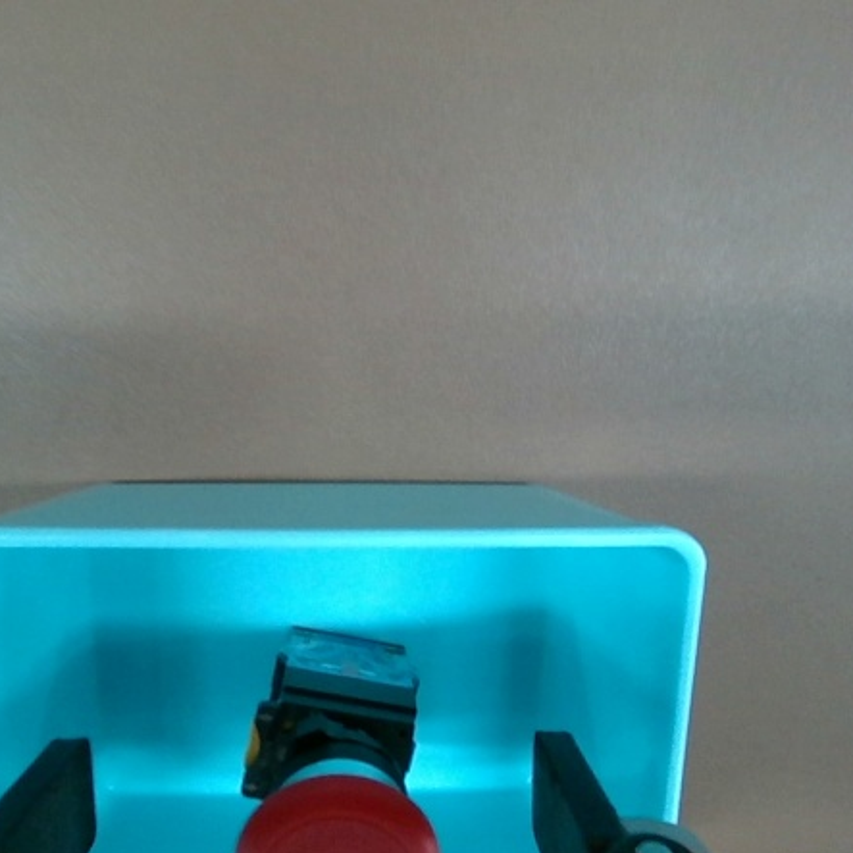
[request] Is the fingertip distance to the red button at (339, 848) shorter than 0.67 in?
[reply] No
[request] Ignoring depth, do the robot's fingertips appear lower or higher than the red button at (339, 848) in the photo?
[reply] Higher
